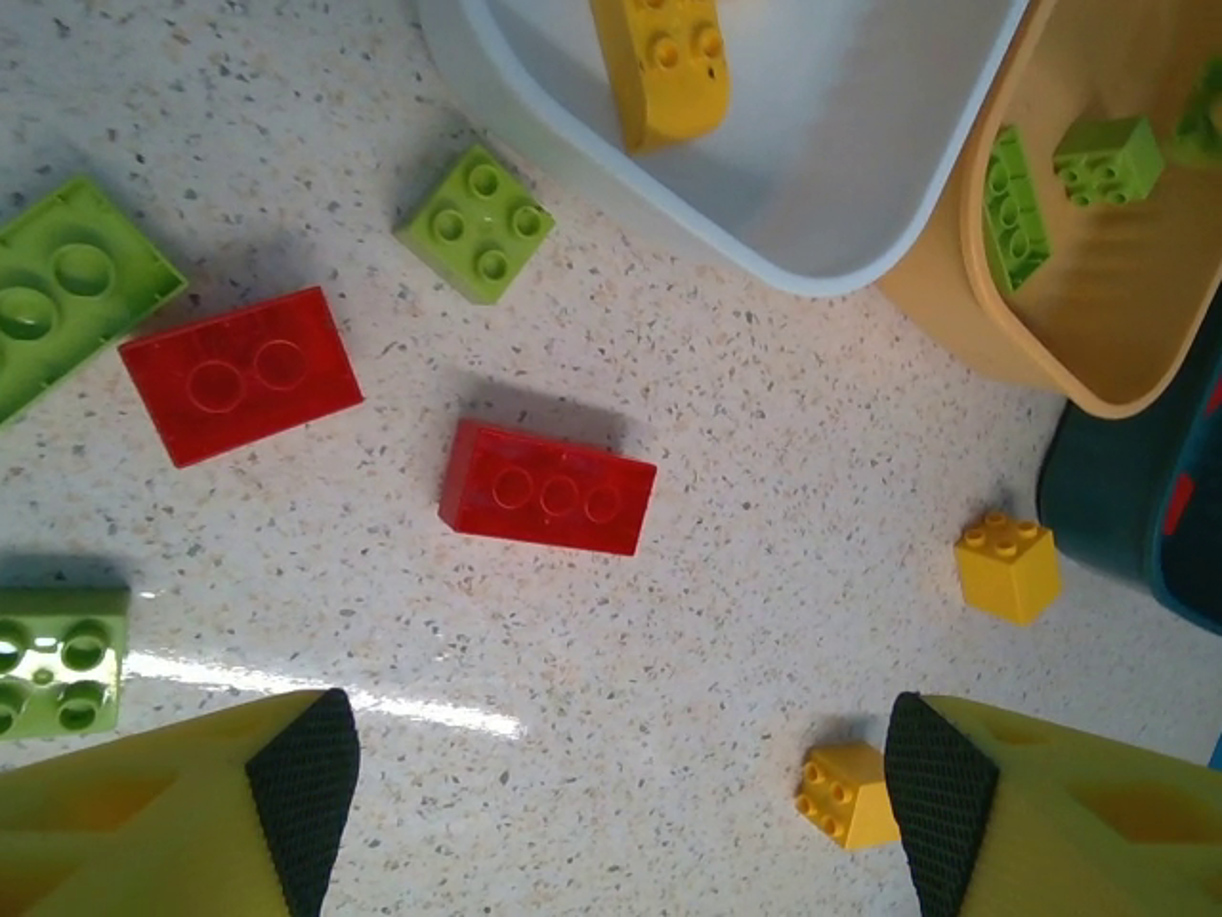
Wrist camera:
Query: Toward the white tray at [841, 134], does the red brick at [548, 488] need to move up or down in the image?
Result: up
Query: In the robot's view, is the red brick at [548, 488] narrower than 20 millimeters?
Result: no
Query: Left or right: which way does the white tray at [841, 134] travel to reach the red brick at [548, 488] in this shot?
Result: left
